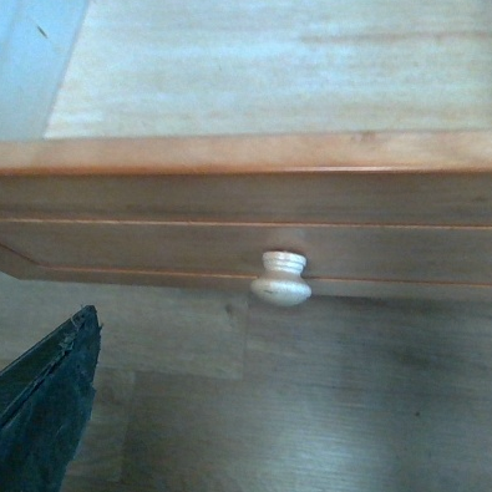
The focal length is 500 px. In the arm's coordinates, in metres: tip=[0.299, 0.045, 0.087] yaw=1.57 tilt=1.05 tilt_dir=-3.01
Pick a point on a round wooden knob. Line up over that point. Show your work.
Round wooden knob: at (280, 285)
Where the gripper would land: (362, 446)
Gap right in the picture: about -0.016 m
Gap up in the picture: about 0.038 m
Picture right, in the arm's axes = (cos(yaw), sin(yaw)) = (cos(1.57), sin(1.57)) = (0.001, 1.000)
Picture up, in the arm's axes = (-sin(yaw), cos(yaw)) = (-1.000, 0.001)
Move = gap right * picture right + gap up * picture up = -0.016 * (0.001, 1.000) + 0.038 * (-1.000, 0.001) = (-0.038, -0.016) m
New position = tip + move = (0.299, 0.045) + (-0.038, -0.016) = (0.261, 0.029) m
Distance to move = sqrt((-0.038)^2 + (-0.016)^2) = 0.041 m
Lined up already (within 0.02 m)? 0.041 >= 0.02, so no
